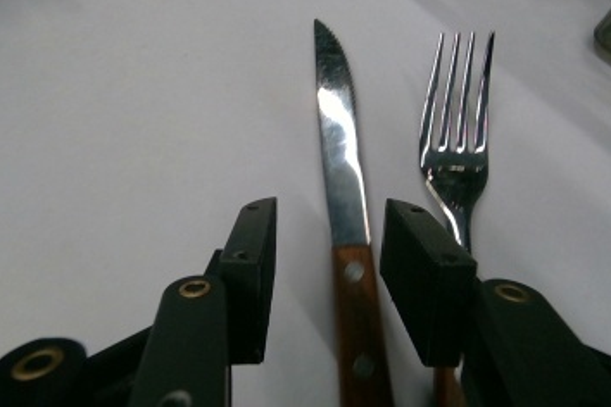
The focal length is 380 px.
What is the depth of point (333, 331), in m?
0.12
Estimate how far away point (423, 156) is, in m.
0.14
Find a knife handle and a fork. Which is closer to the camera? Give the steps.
Knife handle: pixel (365, 323), depth ≈ 11.4 cm
Fork: pixel (454, 161), depth ≈ 13.6 cm
Compare the depths: 11.4 < 13.6
Answer: knife handle
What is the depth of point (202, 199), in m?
0.14
